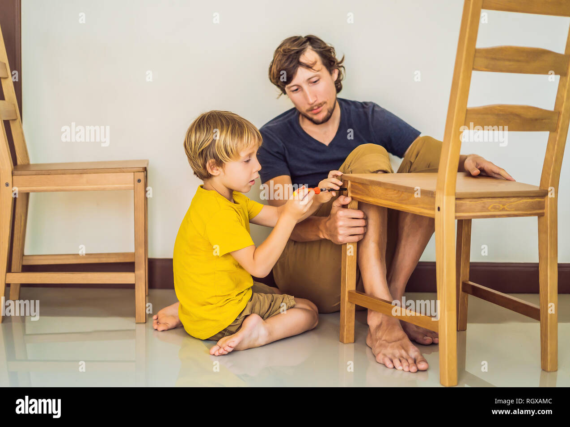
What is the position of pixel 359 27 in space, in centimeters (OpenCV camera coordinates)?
(30, -76, 208)

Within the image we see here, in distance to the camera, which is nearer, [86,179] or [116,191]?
[86,179]

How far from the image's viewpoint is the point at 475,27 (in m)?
1.14

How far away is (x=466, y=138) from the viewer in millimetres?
2064

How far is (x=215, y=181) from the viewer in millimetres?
1527

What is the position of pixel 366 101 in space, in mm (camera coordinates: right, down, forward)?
(335, -459, 2093)

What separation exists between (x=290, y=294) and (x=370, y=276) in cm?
41

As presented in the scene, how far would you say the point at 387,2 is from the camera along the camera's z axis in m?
2.07

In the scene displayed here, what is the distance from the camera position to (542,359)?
4.51 feet

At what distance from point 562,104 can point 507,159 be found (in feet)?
2.95

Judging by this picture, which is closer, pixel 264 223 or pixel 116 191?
pixel 264 223

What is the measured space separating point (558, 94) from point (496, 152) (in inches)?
34.2

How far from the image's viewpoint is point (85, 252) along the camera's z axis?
2.17 meters

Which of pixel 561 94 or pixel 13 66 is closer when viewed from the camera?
pixel 561 94

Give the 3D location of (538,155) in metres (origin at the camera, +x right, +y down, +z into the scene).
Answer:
(1.06, -0.24, 2.14)

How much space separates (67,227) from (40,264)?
11.1 inches

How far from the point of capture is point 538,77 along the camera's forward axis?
2092 mm

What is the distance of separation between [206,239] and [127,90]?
96 cm

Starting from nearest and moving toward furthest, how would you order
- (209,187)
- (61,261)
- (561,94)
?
(561,94), (209,187), (61,261)

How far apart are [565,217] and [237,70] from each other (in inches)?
59.4

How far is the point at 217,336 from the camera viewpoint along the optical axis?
61.0 inches

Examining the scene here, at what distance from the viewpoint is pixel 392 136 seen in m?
1.97

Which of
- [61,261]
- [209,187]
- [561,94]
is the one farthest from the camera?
[61,261]
